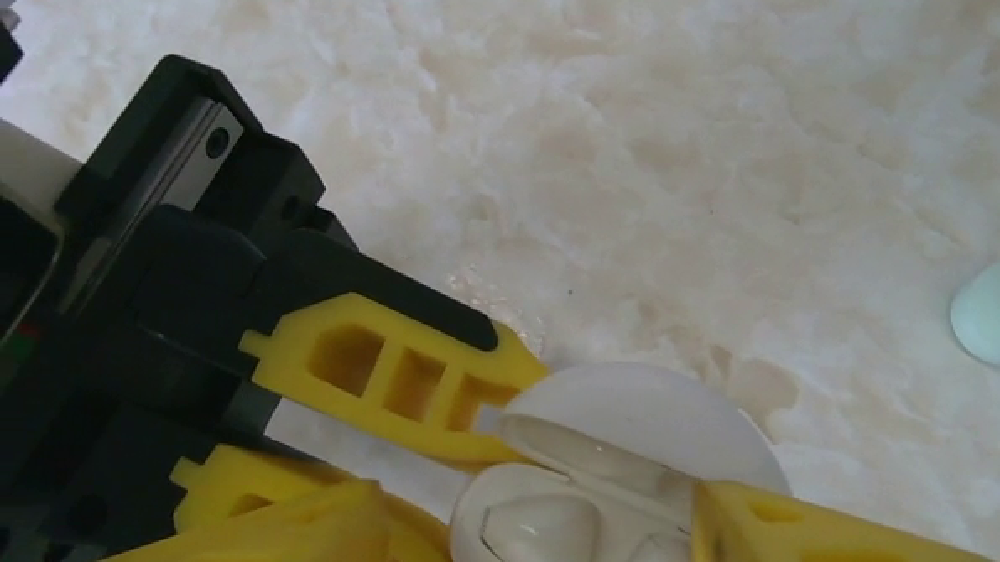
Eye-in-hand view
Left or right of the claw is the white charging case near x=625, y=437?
My answer: right.
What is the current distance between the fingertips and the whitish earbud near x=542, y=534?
Estimated at 8 mm.
